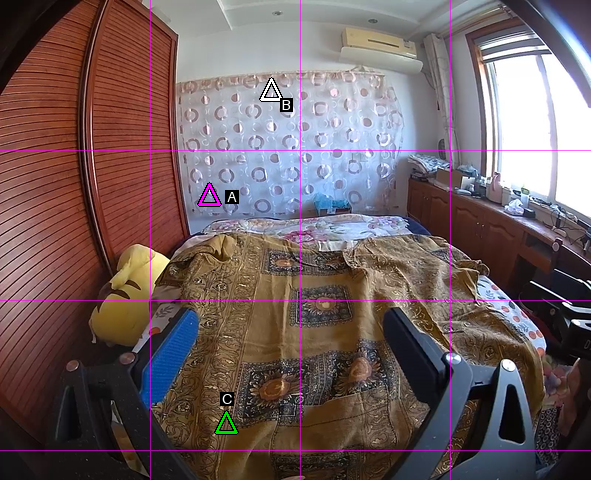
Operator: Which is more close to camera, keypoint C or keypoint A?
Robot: keypoint C
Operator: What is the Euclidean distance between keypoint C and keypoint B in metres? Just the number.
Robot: 2.22
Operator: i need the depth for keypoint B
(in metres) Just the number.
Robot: 1.70
